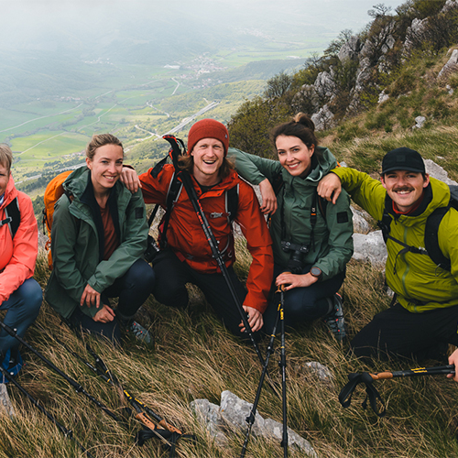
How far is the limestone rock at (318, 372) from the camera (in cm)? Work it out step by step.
Edges: (305, 362), (332, 382)
True size ≈ 34.8 cm
Size in pixels = √((332 − 305)² + (382 − 362)²) = 34 px
Focal length ≈ 330 px
Distance = focal length × true size / size in pixels = 330 × 34.8 / 34 = 337.8 cm
